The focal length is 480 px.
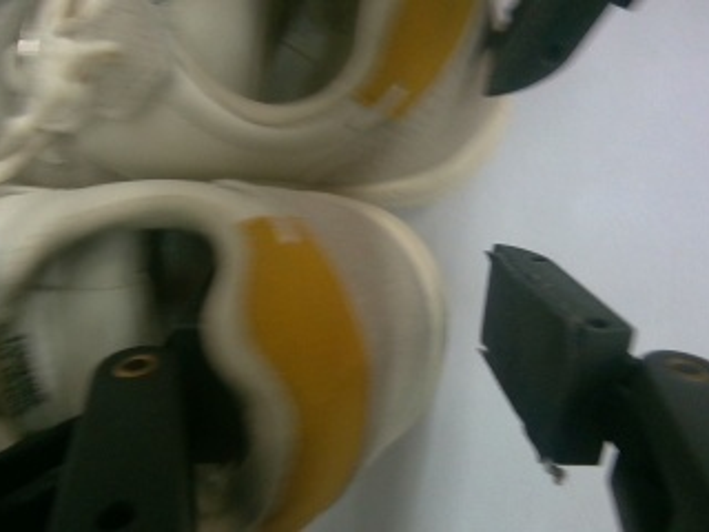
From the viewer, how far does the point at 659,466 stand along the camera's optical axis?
0.054m

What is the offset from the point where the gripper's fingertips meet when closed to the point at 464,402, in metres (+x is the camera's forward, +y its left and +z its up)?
(0.026, -0.026, -0.032)

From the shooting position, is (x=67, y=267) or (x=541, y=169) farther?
(x=541, y=169)

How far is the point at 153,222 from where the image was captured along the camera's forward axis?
66 mm

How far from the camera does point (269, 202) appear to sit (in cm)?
6.4

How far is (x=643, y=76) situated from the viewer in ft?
0.498

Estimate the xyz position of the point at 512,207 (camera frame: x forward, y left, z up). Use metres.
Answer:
(0.148, -0.048, 0.018)

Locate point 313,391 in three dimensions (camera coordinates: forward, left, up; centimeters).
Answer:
(6.1, 0.5, -1.6)

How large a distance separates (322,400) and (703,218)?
0.138 metres

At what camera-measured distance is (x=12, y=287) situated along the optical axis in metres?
0.068

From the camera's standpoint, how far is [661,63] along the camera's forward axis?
0.152 meters

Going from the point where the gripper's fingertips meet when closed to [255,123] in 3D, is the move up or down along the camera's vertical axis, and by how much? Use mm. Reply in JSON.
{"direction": "up", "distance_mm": 34}

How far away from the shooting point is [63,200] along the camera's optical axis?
65 millimetres

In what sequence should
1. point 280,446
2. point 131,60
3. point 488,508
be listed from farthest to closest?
point 488,508 > point 131,60 > point 280,446

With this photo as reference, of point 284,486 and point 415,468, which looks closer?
point 284,486

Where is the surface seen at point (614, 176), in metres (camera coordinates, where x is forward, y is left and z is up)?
(0.147, -0.078, 0.027)

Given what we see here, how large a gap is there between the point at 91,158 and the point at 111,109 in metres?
0.011

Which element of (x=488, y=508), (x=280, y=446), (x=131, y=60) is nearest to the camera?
(x=280, y=446)

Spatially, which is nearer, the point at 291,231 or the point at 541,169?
the point at 291,231

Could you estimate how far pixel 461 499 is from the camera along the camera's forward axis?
13.5cm

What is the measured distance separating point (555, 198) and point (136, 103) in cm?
11.8

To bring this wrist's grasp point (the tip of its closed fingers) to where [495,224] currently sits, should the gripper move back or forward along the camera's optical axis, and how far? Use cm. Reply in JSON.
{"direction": "forward", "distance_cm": 3.4}

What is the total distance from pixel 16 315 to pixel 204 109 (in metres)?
0.046

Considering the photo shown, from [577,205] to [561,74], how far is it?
0.043 m

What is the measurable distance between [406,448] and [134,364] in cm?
9.7

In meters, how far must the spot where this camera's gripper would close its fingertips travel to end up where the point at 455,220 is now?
0.048

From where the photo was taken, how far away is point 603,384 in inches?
2.59
